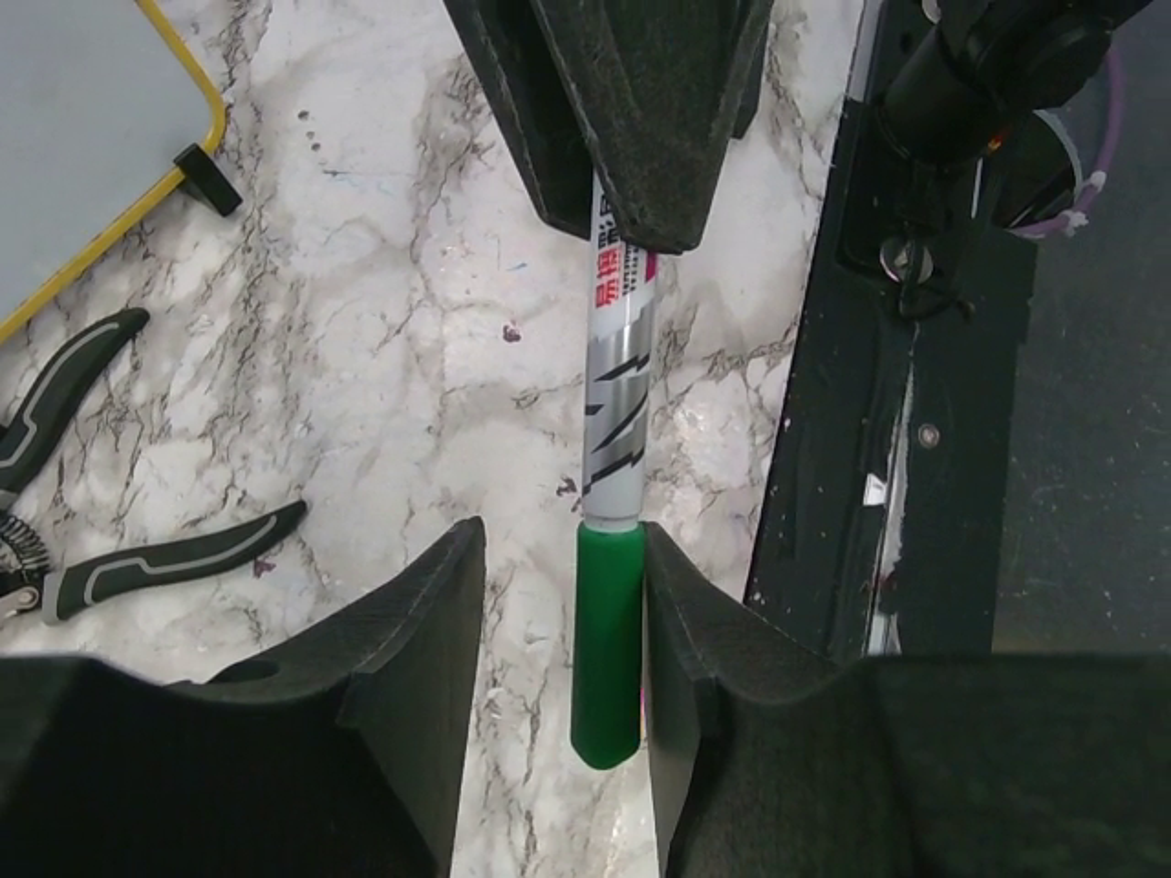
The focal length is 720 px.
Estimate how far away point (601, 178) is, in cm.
9.5
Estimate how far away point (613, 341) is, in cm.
10.4
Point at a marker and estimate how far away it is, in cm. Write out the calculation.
Pixel: (612, 540)
Edges: (604, 769), (623, 242)
Size in the image = sqrt((623 - 604)**2 + (769 - 242)**2) = 527 px
Actual size ~ 8.5 cm
Distance from the camera = focal length * actual size / size in the image = 720 * 8.5 / 527 = 11.6 cm
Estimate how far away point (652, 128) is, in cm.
9.1
